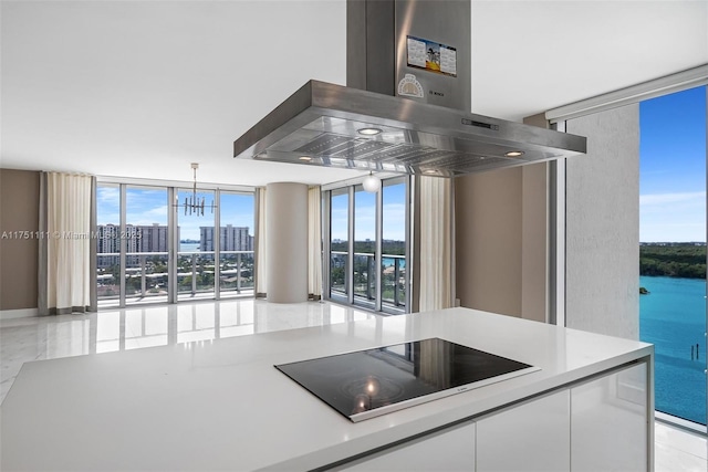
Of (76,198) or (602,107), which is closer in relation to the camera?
(602,107)

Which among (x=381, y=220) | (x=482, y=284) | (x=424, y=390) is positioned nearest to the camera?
(x=424, y=390)

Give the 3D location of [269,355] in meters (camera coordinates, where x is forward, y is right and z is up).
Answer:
(1.63, -0.35, -0.49)

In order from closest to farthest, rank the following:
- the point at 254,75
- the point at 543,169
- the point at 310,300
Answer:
the point at 254,75, the point at 543,169, the point at 310,300

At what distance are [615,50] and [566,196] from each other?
1.44 metres

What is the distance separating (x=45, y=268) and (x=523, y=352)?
794 centimetres

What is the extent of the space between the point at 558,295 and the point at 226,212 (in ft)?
23.6

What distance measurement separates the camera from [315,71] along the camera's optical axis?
9.23 ft

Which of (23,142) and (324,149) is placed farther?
(23,142)

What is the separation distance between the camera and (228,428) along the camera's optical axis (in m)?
1.01

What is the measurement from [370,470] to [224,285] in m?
8.43

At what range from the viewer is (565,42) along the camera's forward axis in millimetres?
2352

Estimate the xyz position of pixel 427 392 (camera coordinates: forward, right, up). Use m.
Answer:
(1.24, 0.23, -0.49)

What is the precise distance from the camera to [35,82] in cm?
293

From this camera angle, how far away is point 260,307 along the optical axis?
7746mm

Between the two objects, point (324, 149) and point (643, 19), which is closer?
point (324, 149)

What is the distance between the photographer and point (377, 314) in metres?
6.98

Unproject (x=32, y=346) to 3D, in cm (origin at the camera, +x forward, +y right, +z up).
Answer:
(491, -395, -136)

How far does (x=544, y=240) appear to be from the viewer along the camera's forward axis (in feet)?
11.7

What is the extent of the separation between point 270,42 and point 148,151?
353 centimetres

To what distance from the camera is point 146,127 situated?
411cm

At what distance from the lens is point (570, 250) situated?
3590mm

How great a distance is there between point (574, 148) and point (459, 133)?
666 millimetres
